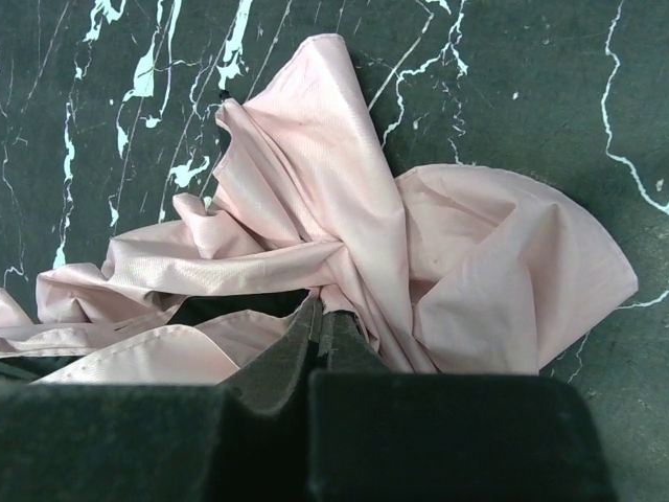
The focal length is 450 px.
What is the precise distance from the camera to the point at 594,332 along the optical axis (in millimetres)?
120

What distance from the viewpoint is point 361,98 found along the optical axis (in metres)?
0.140

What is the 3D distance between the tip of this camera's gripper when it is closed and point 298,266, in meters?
0.018

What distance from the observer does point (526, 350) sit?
117 mm

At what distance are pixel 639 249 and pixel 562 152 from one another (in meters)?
0.032

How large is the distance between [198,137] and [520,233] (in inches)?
5.12

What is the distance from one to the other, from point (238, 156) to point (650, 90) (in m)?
0.120

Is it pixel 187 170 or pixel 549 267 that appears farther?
pixel 187 170

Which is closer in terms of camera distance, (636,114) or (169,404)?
(169,404)

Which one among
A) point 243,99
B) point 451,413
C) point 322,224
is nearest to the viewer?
point 451,413

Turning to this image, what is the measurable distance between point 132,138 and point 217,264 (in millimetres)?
95

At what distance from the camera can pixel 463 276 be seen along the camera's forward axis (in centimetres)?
12.1

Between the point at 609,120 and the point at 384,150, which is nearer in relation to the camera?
the point at 609,120

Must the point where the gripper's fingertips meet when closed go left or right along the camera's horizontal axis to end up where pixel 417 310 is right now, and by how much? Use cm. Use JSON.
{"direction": "right", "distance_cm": 2.7}

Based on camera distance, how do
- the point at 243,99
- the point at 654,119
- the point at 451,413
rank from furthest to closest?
the point at 243,99
the point at 654,119
the point at 451,413

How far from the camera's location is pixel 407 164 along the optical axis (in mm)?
143

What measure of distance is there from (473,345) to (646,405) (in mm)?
47

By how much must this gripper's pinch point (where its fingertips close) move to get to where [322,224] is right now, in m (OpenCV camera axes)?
(0.000, -0.028, -0.004)

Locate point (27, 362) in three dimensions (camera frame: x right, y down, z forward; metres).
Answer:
(-0.090, 0.033, 0.134)

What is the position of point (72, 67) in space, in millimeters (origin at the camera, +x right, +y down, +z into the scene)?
(-125, -88, 220)

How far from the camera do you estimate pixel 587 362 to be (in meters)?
0.120

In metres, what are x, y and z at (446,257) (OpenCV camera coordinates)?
(0.033, 0.002, 0.131)

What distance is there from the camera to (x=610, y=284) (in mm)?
111

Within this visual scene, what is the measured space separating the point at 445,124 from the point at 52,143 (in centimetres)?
19.8

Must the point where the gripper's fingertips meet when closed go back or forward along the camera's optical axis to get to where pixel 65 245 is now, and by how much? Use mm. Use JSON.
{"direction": "forward", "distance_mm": 78}

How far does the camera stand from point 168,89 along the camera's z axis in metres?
0.191

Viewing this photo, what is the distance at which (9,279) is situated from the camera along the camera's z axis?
253 millimetres
